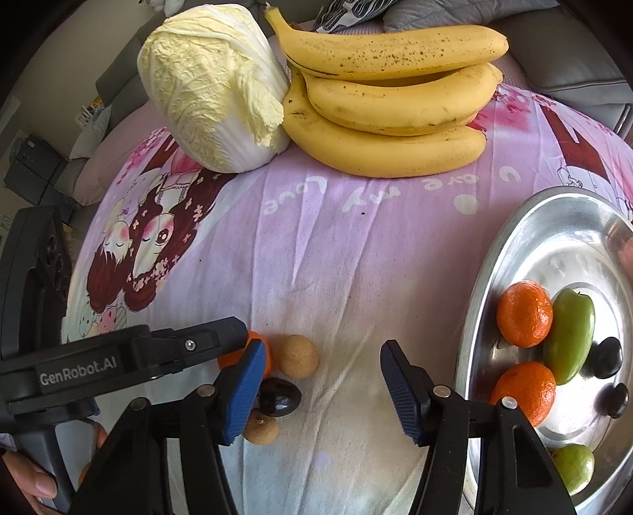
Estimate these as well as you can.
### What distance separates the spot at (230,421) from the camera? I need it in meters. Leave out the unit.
0.064

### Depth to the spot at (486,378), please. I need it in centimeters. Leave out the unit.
10.9

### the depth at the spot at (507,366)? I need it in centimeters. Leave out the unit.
10.9

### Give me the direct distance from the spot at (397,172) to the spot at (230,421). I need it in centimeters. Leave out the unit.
18.3

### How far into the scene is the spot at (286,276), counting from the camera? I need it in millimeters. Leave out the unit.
171

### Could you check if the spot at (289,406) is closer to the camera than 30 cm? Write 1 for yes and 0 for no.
1

